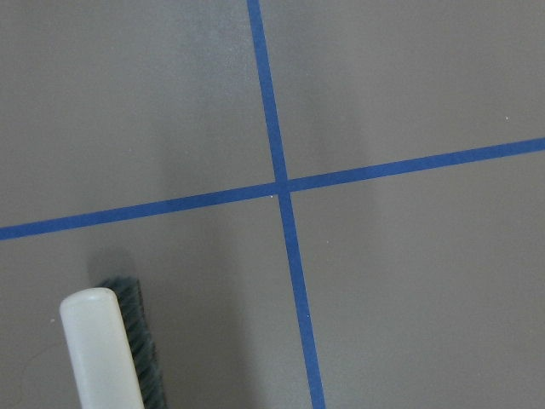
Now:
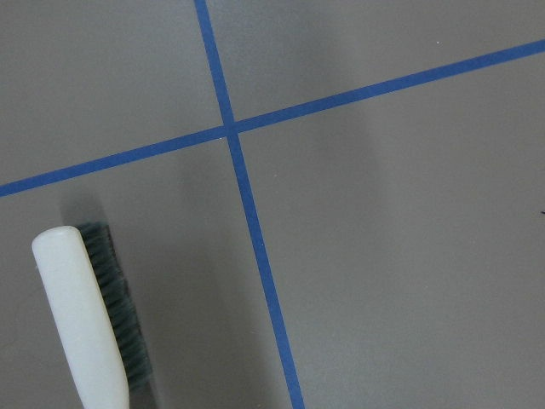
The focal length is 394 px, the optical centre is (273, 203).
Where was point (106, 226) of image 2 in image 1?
[137, 281]
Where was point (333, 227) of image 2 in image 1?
[384, 301]
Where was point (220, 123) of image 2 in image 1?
[272, 180]
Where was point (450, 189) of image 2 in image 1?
[508, 271]
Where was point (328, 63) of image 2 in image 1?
[391, 127]
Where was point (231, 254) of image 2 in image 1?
[272, 323]
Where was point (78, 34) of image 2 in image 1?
[123, 67]
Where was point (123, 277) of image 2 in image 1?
[151, 340]
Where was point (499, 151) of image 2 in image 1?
out of view
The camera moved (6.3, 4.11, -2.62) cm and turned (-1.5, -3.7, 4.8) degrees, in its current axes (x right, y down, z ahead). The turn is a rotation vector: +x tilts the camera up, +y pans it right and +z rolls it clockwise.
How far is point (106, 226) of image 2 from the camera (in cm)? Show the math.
Same point in image 1: (137, 281)
Lens distortion: small
Without the rotation = (137, 281) rotated by (1.5, 3.7, -4.8) degrees = (172, 279)
Shift in x = 172 - 106 = 66 px
Pixels from centre = 172 - 273 = -101 px
Depth = (focal length * move right - pixels from centre * move ahead) / shift = (394 * 6.3 - (-101) * (-2.62)) / 66 = (2482.2 - 264.62) / 66 = 2217.58 / 66 = 33.6 cm
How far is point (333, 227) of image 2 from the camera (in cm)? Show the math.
Same point in image 1: (384, 301)
Lens distortion: small
Without the rotation = (384, 301) rotated by (1.5, 3.7, -4.8) degrees = (419, 281)
Shift in x = 419 - 333 = 86 px
Pixels from centre = 419 - 273 = 146 px
Depth = (focal length * move right - pixels from centre * move ahead) / shift = (394 * 6.3 - 146 * (-2.62)) / 86 = (2482.2 - (-382.52)) / 86 = 2864.72 / 86 = 33.3 cm
